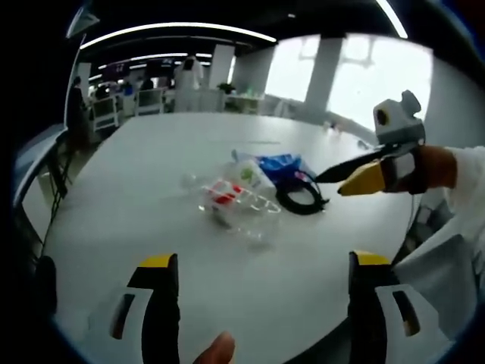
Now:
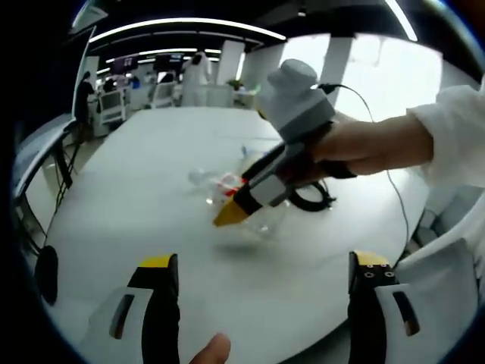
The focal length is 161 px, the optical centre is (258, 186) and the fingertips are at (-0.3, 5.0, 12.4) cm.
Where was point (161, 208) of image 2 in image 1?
[154, 214]
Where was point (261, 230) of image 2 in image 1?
[256, 234]
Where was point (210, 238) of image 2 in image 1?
[205, 242]
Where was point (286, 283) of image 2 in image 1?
[284, 285]
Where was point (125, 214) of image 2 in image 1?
[120, 221]
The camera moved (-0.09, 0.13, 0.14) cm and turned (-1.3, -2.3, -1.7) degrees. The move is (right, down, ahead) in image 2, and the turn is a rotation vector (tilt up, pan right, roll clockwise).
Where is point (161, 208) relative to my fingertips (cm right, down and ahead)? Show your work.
In image 1: (154, 214)
Lens distortion: too large to triangulate
Depth by eye ≈ 23.0 cm
Right of the camera ≈ -16.1 cm
Down from the camera ≈ 3.5 cm
From the fingertips = (right, down, depth) − fingertips = (-16.1, 3.5, 23.0) − (-0.3, 5.0, 12.4) = (-15.8, -1.5, 10.6) cm
Between the fingers? no
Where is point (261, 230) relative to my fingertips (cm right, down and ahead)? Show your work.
In image 1: (256, 234)
Lens distortion: small
With the camera's turn undone = (256, 234) rotated by (1.3, 2.3, 1.7) degrees = (261, 230)
Shift in x = 261 − 261 = 0 px, too small to triangulate
Depth by eye ≈ 24.3 cm
Right of the camera = (x − centre x) × depth / focal length = (261 − 258) × 24.3 / 161 = 0.5 cm
Down from the camera = (y − centre y) × depth / focal length = (230 − 186) × 24.3 / 161 = 6.6 cm
From the fingertips = (right, down, depth) − fingertips = (0.5, 6.6, 24.3) − (-0.3, 5.0, 12.4) = (0.8, 1.6, 11.9) cm
Between the fingers? no
